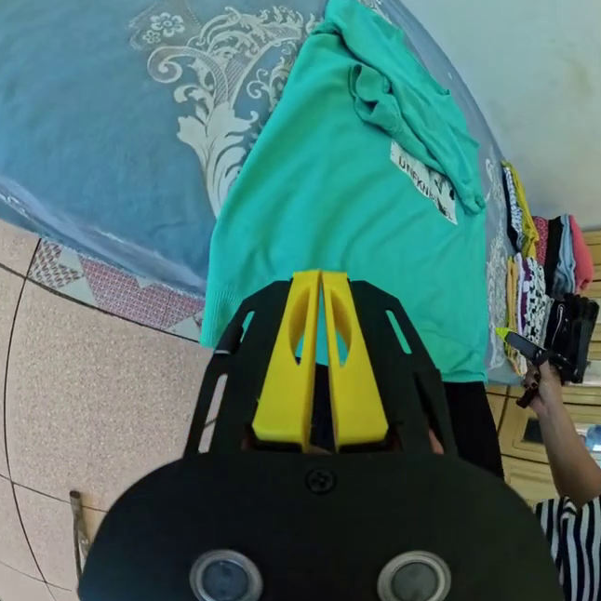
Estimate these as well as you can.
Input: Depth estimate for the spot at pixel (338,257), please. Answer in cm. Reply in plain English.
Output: Roughly 32.6 cm from the viewpoint.
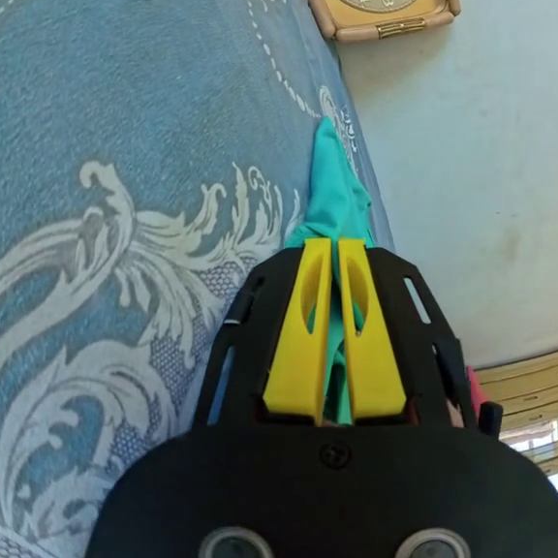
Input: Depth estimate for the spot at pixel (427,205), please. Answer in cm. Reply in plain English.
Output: Roughly 102.5 cm from the viewpoint.
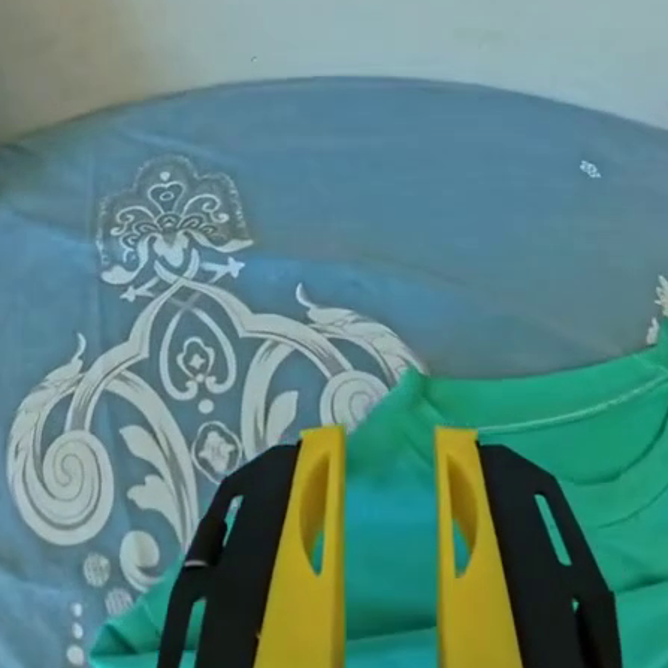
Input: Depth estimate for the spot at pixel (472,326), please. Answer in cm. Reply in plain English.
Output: Roughly 31.1 cm from the viewpoint.
